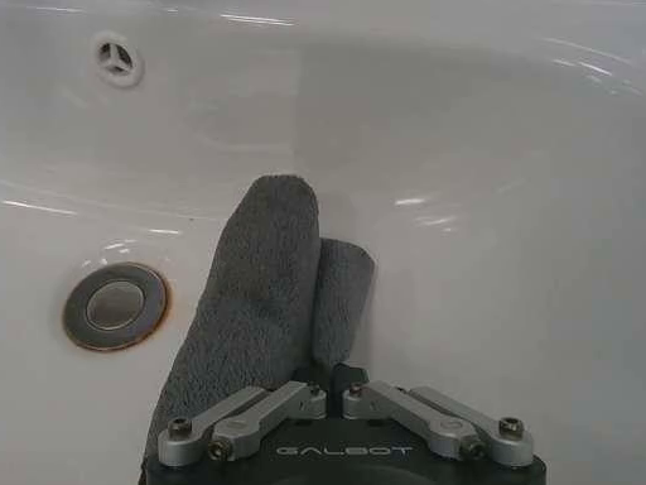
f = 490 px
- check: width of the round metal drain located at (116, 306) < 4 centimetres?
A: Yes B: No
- B
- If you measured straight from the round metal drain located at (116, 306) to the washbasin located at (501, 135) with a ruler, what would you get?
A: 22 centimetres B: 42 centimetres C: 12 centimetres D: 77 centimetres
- A
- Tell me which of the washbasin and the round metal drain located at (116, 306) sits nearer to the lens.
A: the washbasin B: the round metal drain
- A
